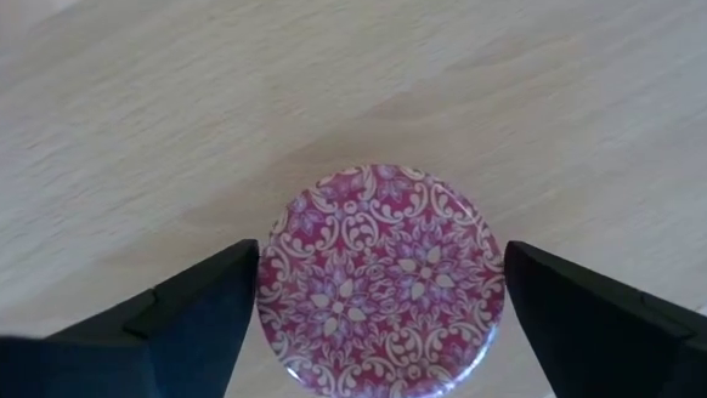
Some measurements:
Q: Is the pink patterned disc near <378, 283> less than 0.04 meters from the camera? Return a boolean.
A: False
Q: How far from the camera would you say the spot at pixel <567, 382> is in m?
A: 0.083 meters.
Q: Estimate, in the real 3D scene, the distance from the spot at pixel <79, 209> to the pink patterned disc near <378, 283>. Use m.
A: 0.102 meters.
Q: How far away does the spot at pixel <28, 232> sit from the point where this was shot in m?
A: 0.127 meters.
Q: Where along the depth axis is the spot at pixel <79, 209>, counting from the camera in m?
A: 0.127 meters.
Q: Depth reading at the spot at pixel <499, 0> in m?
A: 0.129 meters.
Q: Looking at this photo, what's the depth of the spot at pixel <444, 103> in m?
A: 0.130 meters.
